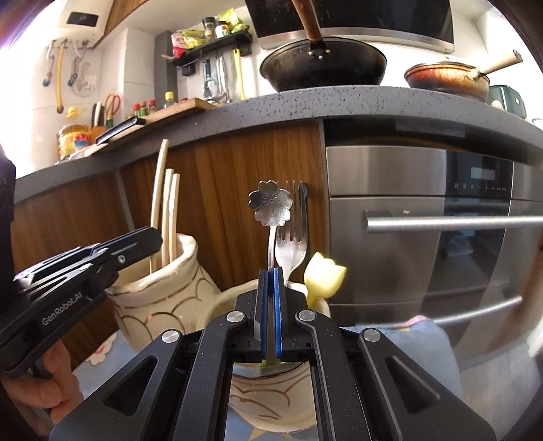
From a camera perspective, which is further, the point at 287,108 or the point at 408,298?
the point at 408,298

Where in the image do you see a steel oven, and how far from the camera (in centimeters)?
(441, 221), 22.8 centimeters

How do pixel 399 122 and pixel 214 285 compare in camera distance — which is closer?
pixel 214 285

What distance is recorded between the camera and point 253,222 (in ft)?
1.173

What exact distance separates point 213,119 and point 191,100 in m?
0.047

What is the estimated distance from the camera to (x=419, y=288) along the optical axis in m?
0.314

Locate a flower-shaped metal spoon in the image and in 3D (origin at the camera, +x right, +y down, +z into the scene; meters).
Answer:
(270, 204), at (-0.001, -0.013, 0.131)

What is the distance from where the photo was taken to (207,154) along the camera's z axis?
334 millimetres

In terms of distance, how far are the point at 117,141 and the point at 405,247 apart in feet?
1.841

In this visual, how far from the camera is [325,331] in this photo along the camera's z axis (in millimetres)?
68

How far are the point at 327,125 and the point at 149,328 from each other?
328mm

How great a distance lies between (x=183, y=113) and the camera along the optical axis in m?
0.273

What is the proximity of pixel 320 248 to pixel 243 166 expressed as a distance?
0.605 feet

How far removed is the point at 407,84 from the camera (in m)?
0.586

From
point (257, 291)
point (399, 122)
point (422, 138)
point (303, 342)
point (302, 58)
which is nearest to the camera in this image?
point (303, 342)

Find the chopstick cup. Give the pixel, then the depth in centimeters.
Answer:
(163, 299), 10.7 centimeters

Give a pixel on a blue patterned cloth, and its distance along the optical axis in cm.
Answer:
[424, 343], 16.2 cm

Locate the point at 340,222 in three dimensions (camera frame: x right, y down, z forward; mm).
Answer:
(107, -3, 315)

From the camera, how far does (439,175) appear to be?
0.242m

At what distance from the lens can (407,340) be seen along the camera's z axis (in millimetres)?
175

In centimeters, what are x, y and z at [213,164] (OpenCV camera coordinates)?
(-9.9, -10.3, 33.7)

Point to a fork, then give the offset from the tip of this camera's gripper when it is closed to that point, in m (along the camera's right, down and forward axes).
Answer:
(292, 244), offset (0.014, -0.022, 0.020)
